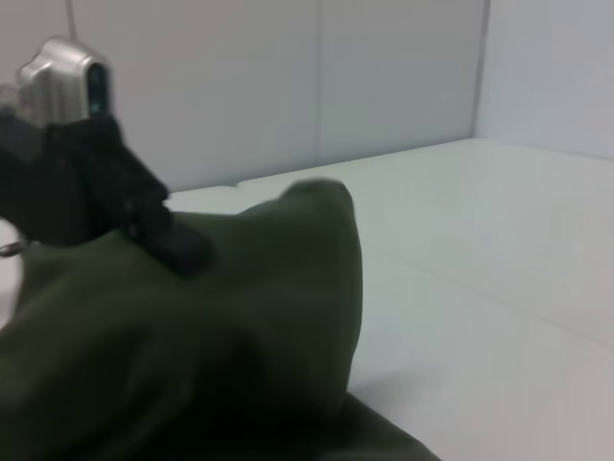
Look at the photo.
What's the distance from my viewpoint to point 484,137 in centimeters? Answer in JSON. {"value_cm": 127}
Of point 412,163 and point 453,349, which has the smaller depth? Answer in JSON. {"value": "point 453,349"}
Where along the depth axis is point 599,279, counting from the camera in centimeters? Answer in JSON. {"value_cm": 57}
